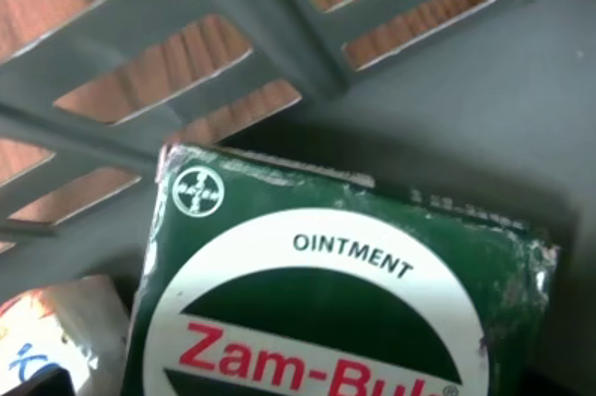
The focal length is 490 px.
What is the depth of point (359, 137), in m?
0.097
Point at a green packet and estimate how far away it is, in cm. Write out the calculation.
Position in the image: (344, 297)
Edges: (135, 313), (514, 389)
Apparent size = sqrt((514 - 135)^2 + (389 - 313)^2) = 387 px
Real size: about 6.1 cm
Distance = focal length * real size / apparent size = 490 * 6.1 / 387 = 7.7 cm
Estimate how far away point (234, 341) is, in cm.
7.8
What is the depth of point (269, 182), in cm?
7.4
